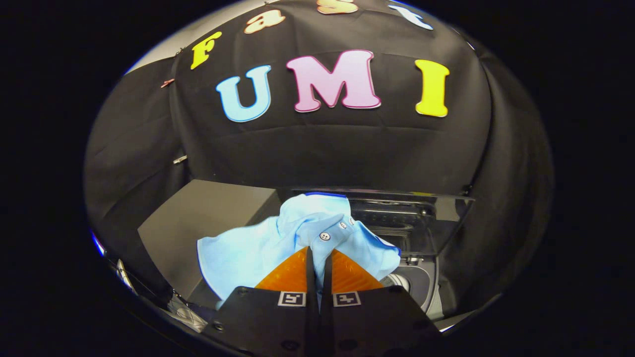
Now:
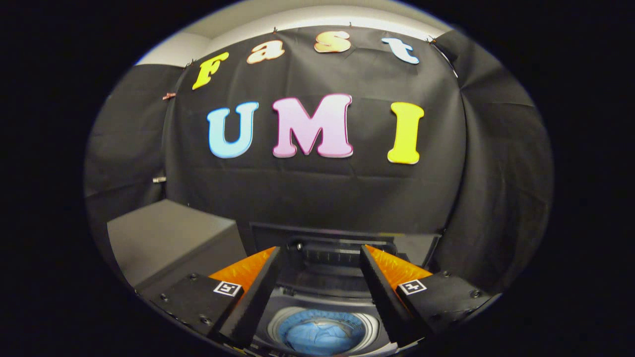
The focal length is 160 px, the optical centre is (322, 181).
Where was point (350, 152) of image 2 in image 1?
[378, 104]
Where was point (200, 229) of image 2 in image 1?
[243, 202]
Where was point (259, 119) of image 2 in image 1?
[274, 80]
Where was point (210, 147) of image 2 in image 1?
[226, 114]
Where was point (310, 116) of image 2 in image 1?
[330, 71]
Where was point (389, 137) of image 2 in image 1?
[416, 91]
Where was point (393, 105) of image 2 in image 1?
[417, 61]
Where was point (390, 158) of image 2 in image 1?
[418, 110]
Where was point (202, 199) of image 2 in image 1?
[228, 167]
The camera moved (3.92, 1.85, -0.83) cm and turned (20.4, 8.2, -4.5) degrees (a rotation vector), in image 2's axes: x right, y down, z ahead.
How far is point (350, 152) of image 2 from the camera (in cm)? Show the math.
In image 1: (378, 104)
Lens distortion: too large to triangulate
Depth ~ 71.1 cm
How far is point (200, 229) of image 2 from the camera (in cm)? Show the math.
In image 1: (243, 202)
Lens distortion: too large to triangulate
Depth ~ 24.8 cm
